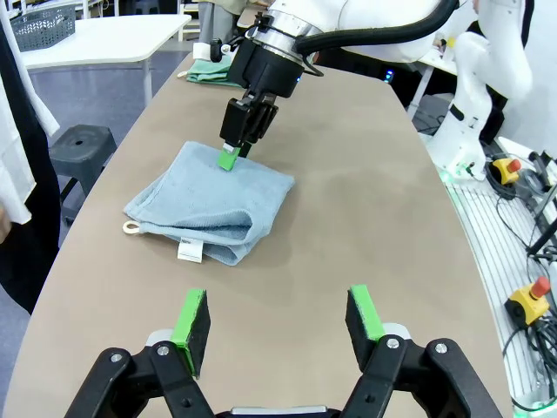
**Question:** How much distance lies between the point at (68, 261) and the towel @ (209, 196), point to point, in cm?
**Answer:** ~21.1 cm

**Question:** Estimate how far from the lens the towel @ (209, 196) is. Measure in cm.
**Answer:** About 43.2 cm.

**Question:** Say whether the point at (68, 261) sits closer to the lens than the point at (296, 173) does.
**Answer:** Yes

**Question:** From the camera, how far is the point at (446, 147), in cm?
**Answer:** Roughly 79.5 cm from the viewpoint.

